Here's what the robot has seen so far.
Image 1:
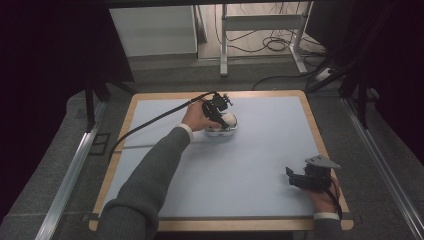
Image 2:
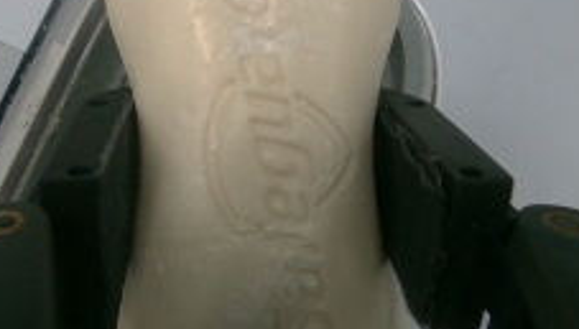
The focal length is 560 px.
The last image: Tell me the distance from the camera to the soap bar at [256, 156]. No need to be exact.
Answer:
0.09 m
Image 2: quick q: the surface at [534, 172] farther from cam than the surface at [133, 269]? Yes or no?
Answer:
Yes
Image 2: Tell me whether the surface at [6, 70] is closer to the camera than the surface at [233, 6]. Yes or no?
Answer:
No
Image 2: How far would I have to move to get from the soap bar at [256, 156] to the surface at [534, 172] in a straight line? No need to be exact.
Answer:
0.12 m
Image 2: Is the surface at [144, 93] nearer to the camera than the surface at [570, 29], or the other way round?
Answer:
The surface at [144, 93]
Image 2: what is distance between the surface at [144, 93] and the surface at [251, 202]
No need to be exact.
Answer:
0.03 m
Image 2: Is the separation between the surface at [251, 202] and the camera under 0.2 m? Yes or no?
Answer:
Yes
